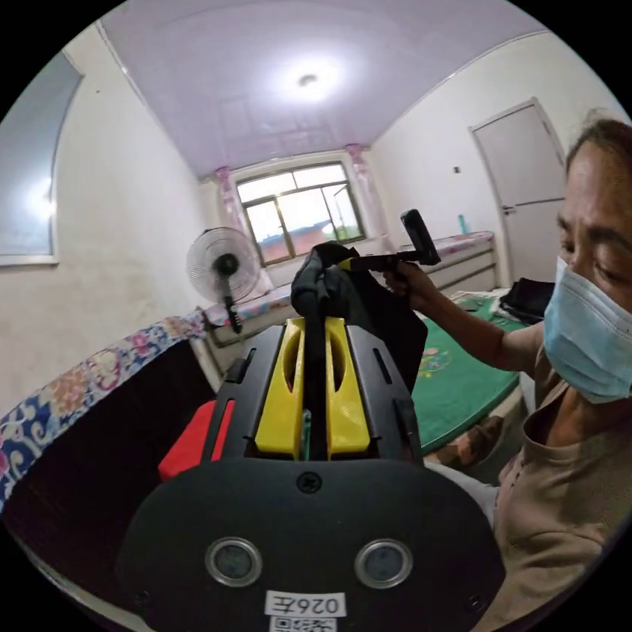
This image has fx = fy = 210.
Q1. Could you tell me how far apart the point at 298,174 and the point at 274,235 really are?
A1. 1.31 meters

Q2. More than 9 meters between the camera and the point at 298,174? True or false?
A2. false

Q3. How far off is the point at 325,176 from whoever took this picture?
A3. 3.63 meters

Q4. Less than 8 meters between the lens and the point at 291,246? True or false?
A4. true

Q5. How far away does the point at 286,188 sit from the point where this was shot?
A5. 3.51 meters

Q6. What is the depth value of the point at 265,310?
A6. 1.92 meters

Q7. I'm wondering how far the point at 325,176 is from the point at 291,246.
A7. 1.61 meters

